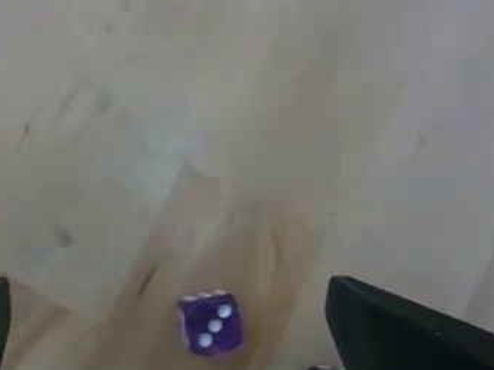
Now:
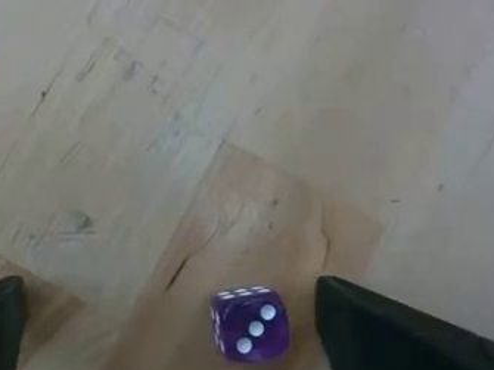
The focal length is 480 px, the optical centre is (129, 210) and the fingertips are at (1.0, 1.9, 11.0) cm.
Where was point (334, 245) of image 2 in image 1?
[282, 253]
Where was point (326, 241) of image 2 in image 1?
[276, 249]
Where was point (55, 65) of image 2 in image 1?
[36, 102]
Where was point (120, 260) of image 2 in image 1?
[96, 270]
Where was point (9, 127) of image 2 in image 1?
out of view
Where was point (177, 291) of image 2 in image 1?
[147, 295]
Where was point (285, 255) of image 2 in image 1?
[240, 263]
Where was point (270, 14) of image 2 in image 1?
[221, 54]
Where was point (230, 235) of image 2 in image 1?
[193, 246]
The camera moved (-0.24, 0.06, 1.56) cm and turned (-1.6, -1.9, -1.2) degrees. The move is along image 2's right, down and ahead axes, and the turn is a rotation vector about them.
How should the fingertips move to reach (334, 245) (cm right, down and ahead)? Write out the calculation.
Same point in image 1: (282, 253)
Lens distortion: small
Without the rotation = (282, 253) rotated by (1.6, 1.9, 1.2) degrees = (299, 243)
Parallax in x = 299 − 334 = -35 px
Pixels from centre = 299 − 129 = 170 px
Depth = (focal length × move right − pixels from centre × move ahead) / parallax = (480 × (-0.24) − 170 × 1.56) / (-35) = (-115.2 − 265.2) / (-35) = -380.4 / (-35) = 10.9 cm
Right of the camera = (x − centre x) × depth / focal length = (334 − 129) × 10.9 / 480 = 4.7 cm
Down from the camera = (y − centre y) × depth / focal length = (245 − 210) × 10.9 / 480 = 0.8 cm
From the fingertips = (right, down, depth) − fingertips = (4.7, 0.8, 10.9) − (1.0, 1.9, 11.0) = (3.7, -1.1, -0.1) cm
Between the fingers? maybe
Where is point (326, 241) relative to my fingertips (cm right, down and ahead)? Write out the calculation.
Same point in image 1: (276, 249)
Lens distortion: small
Without the rotation = (276, 249) rotated by (1.6, 1.9, 1.2) degrees = (293, 239)
Parallax in x = 293 − 326 = -33 px
Pixels from centre = 293 − 129 = 164 px
Depth = (focal length × move right − pixels from centre × move ahead) / parallax = (480 × (-0.24) − 164 × 1.56) / (-33) = (-115.2 − 255.84) / (-33) = -371.04 / (-33) = 11.2 cm
Right of the camera = (x − centre x) × depth / focal length = (326 − 129) × 11.2 / 480 = 4.6 cm
Down from the camera = (y − centre y) × depth / focal length = (241 − 210) × 11.2 / 480 = 0.7 cm
From the fingertips = (right, down, depth) − fingertips = (4.6, 0.7, 11.2) − (1.0, 1.9, 11.0) = (3.6, -1.2, 0.2) cm
Between the fingers? maybe
